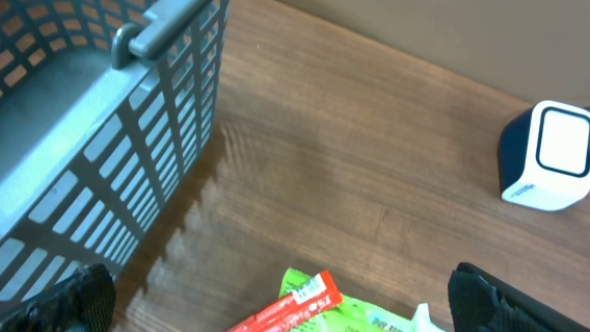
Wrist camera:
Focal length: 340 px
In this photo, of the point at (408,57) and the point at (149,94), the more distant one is the point at (408,57).
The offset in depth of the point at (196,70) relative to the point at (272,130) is -22 centimetres.
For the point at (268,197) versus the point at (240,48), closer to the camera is the point at (268,197).
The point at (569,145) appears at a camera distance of 44 centimetres.
